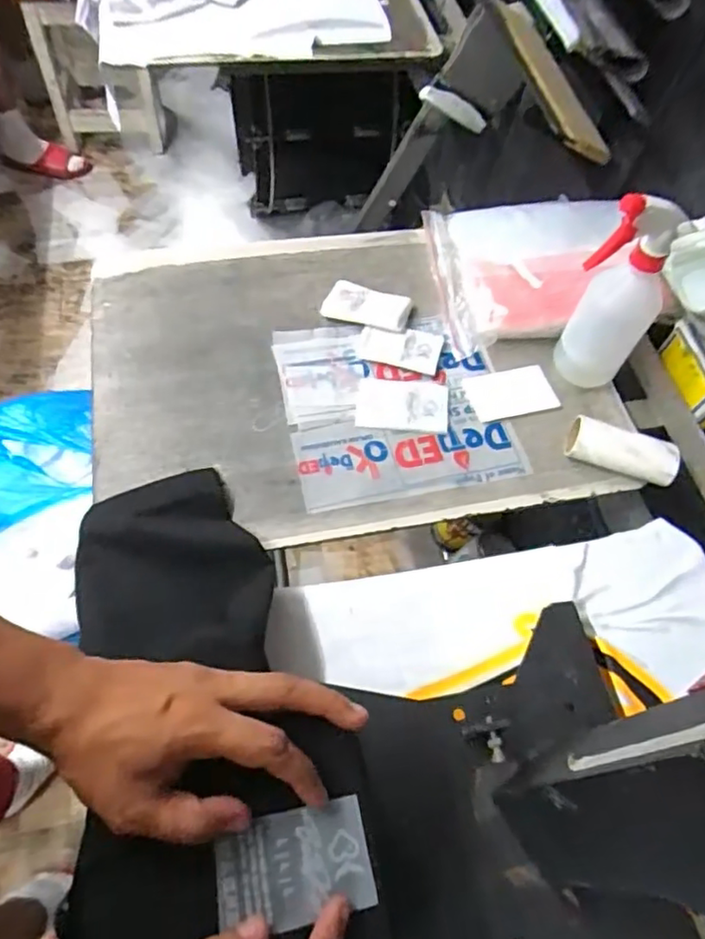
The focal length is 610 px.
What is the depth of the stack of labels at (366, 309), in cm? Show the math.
Endpoints: (325, 297), (408, 320)
Physical size ~ 9.9 cm
Size in pixels = sqrt((408 - 325)**2 + (320 - 297)**2) = 86 px
Depth = focal length * physical size / size in pixels = 610 * 9.9 / 86 = 70.2 cm
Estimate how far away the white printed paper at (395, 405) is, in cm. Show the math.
Endpoints: (355, 403), (448, 407)
Physical size ~ 9.8 cm
Size in pixels = sqrt((448 - 355)**2 + (407 - 403)**2) = 93 px
Depth = focal length * physical size / size in pixels = 610 * 9.8 / 93 = 64.3 cm
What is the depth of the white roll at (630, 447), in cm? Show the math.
Endpoints: (568, 434), (679, 469)
Physical size ~ 11.6 cm
Size in pixels = sqrt((679 - 568)**2 + (469 - 434)**2) = 116 px
Depth = focal length * physical size / size in pixels = 610 * 11.6 / 116 = 61.0 cm
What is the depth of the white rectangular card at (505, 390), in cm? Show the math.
Endpoints: (468, 402), (551, 385)
Physical size ~ 9.2 cm
Size in pixels = sqrt((551 - 468)**2 + (402 - 385)**2) = 85 px
Depth = focal length * physical size / size in pixels = 610 * 9.2 / 85 = 66.0 cm
